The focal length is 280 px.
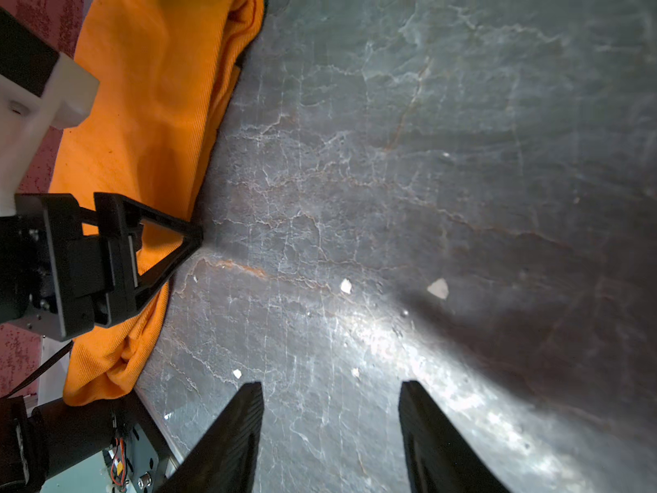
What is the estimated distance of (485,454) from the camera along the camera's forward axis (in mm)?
119

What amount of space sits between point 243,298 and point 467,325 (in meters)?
0.148

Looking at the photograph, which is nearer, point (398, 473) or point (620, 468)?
point (620, 468)

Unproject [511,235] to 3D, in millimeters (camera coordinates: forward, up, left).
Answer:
(110, 4, -72)

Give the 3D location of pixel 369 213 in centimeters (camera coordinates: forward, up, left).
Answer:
(14.4, 1.6, -2.1)

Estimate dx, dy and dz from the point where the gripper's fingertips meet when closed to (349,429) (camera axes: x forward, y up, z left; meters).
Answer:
(0.060, -0.046, -0.011)

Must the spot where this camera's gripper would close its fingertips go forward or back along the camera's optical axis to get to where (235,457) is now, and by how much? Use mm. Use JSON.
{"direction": "back", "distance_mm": 21}

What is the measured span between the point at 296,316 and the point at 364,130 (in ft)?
0.356

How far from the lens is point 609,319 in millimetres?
96

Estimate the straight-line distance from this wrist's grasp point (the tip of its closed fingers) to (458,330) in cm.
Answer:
6.5

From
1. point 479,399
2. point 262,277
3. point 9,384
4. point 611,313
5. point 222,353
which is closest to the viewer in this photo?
point 611,313

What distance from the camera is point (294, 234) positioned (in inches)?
6.78

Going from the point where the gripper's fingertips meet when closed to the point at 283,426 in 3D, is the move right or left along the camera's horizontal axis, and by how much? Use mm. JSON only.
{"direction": "left", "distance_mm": 30}

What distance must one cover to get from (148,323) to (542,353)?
299 mm

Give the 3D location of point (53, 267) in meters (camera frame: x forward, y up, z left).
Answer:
(0.133, -0.010, 0.134)

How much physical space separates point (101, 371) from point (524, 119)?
0.379 m

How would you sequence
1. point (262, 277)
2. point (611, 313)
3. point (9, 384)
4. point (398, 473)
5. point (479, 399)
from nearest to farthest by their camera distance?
point (611, 313) → point (479, 399) → point (398, 473) → point (262, 277) → point (9, 384)

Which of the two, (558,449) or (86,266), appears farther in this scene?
(86,266)

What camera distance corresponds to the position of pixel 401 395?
3.81 inches

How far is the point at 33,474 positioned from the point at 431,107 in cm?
39.4

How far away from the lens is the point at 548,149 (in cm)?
10.3

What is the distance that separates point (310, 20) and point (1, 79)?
6.08 inches

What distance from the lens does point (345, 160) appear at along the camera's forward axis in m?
0.150

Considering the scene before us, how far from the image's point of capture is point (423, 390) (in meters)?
0.087

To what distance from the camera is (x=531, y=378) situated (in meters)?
0.108

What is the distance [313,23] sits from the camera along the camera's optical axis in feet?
0.516
